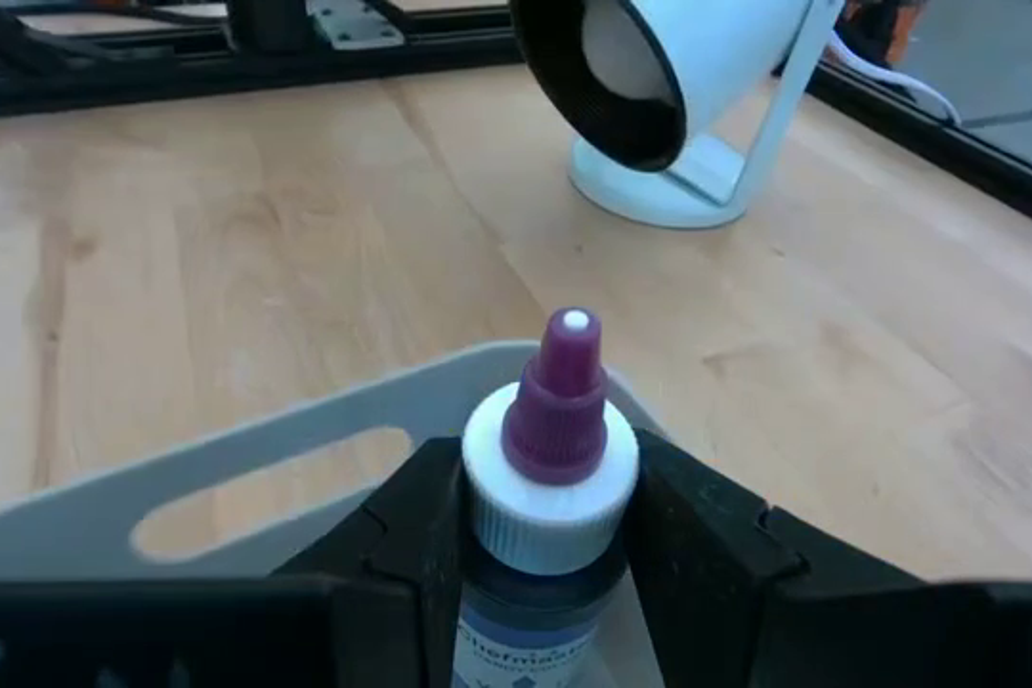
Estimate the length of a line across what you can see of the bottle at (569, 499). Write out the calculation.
True size ≈ 2.2 cm
Edges: (470, 495), (625, 502)
Apparent size = √((625 - 470)² + (502 - 495)²) = 155 px
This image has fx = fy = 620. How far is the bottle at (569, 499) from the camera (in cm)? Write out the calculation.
Distance = focal length × true size / apparent size = 620 × 2.2 / 155 = 8.8 cm
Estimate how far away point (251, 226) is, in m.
0.30
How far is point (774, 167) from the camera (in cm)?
37.1
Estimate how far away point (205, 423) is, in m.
0.21
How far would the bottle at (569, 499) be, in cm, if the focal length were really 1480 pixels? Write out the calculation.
Distance = focal length × true size / apparent size = 1480 × 2.2 / 155 = 21.0 cm
